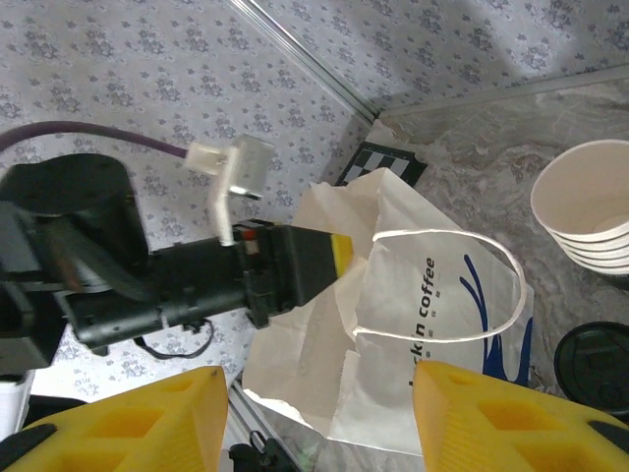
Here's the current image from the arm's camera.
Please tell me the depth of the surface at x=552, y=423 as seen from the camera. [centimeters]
About 6.3 cm from the camera.
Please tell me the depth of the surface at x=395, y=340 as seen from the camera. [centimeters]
About 29.2 cm from the camera.
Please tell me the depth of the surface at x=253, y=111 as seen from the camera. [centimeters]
About 83.1 cm from the camera.
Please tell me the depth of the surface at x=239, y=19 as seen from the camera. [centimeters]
About 78.3 cm from the camera.
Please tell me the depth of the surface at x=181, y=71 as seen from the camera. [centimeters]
About 74.3 cm from the camera.
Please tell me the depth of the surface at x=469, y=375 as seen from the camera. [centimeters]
About 8.2 cm from the camera.
